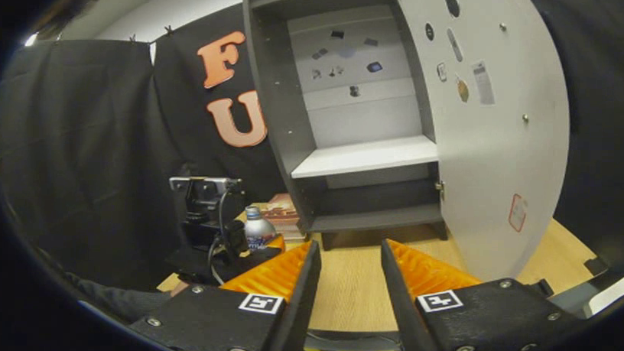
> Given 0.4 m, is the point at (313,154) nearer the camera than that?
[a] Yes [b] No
b
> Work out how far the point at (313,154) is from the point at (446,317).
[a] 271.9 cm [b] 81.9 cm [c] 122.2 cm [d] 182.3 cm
b
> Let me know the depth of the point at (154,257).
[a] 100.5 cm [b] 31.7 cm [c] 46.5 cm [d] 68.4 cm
a
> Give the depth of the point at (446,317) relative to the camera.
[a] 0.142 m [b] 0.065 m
b
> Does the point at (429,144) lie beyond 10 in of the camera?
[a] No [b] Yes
b
